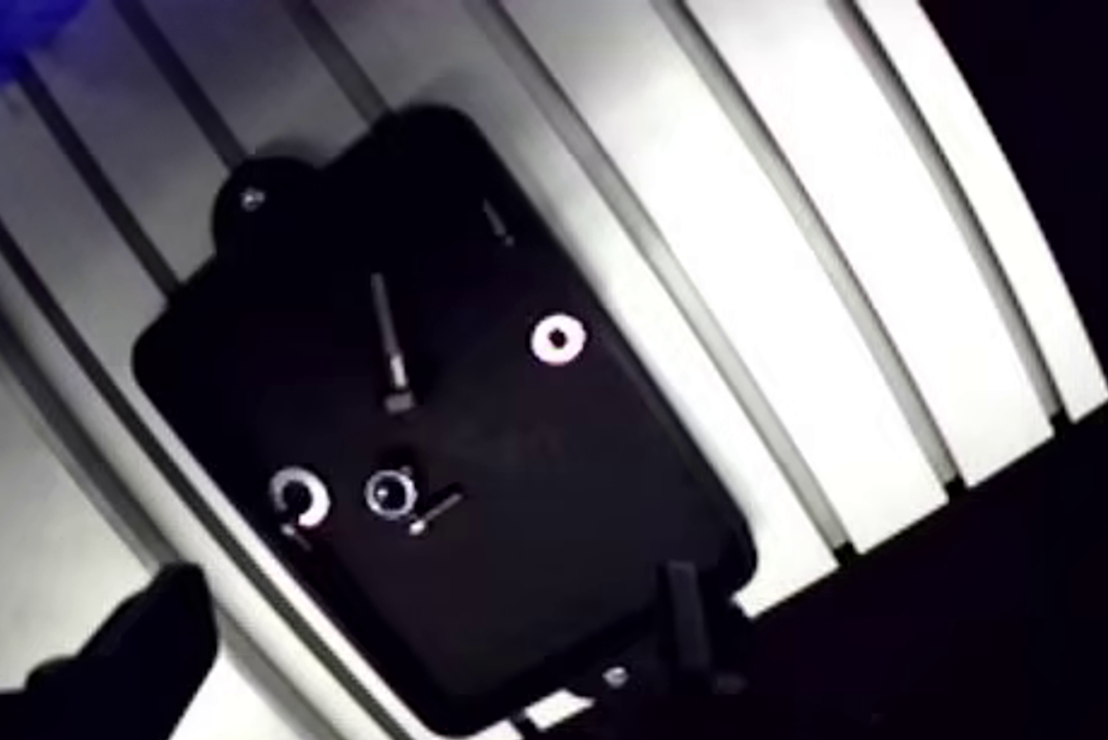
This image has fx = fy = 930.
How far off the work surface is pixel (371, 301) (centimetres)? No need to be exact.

0

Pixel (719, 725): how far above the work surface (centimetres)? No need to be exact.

21

